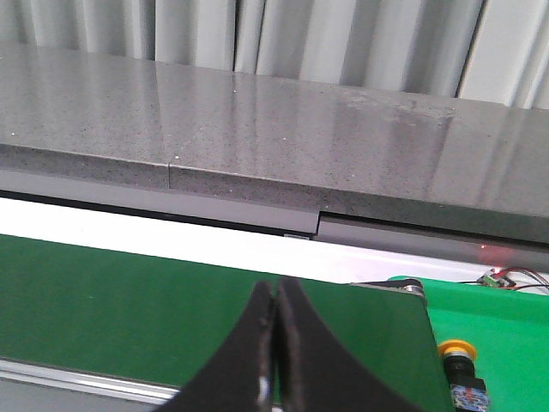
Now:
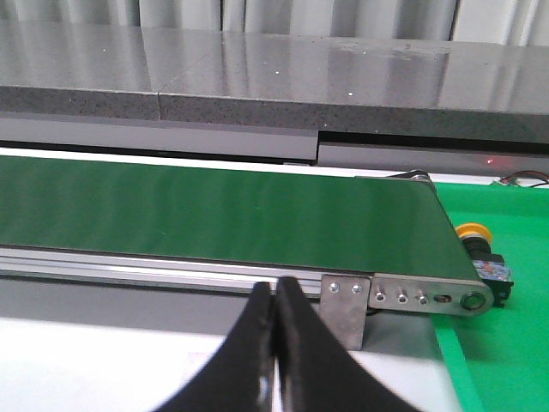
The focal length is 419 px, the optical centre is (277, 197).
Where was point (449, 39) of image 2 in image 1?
[456, 93]
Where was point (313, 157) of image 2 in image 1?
[313, 231]
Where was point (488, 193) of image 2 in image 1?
[478, 295]
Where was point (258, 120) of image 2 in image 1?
[263, 197]
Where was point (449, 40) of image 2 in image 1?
[455, 96]
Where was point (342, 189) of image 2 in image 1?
[337, 299]
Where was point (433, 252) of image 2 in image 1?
[417, 393]
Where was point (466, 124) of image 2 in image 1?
[462, 218]
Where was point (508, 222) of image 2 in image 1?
[495, 326]
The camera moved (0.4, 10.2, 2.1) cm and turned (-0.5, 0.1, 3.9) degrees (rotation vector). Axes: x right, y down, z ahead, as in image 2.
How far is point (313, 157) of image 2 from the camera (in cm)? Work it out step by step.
Same point in image 1: (313, 231)
Lens distortion: small
With the camera's turn undone = (313, 231) rotated by (0.5, -0.1, -3.9) degrees = (314, 225)
Disparity in y = 225 - 157 = 68 px
Pixels from centre = 225 - 197 = 28 px
Depth = (focal length * move down - pixels from centre * move ahead) / disparity = (419 * 10.2 - 28 * 2.1) / 68 = (4273.8 - 58.8) / 68 = 4215 / 68 = 62.0 cm
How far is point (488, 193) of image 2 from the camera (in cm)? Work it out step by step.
Same point in image 1: (478, 295)
Lens distortion: small
With the camera's turn undone = (478, 295) rotated by (0.5, -0.1, -3.9) degrees = (483, 277)
Disparity in y = 277 - 193 = 84 px
Pixels from centre = 277 - 197 = 80 px
Depth = (focal length * move down - pixels from centre * move ahead) / disparity = (419 * 10.2 - 80 * 2.1) / 84 = (4273.8 - 168) / 84 = 4105.8 / 84 = 48.9 cm
